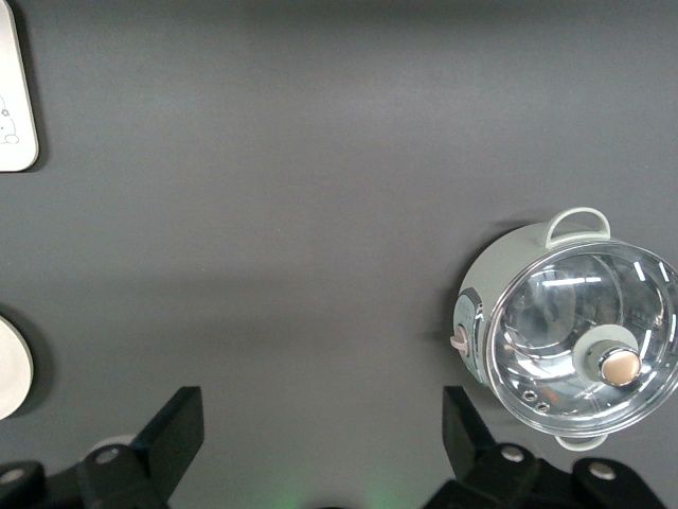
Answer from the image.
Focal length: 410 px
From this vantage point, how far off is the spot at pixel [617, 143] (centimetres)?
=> Approximately 54.2 centimetres
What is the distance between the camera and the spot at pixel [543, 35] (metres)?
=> Approximately 0.512 metres
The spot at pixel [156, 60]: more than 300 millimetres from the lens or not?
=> Yes
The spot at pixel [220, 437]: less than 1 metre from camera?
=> Yes
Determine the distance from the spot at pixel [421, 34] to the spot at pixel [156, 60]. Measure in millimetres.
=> Approximately 338 millimetres
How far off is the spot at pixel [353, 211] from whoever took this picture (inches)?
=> Approximately 22.2 inches
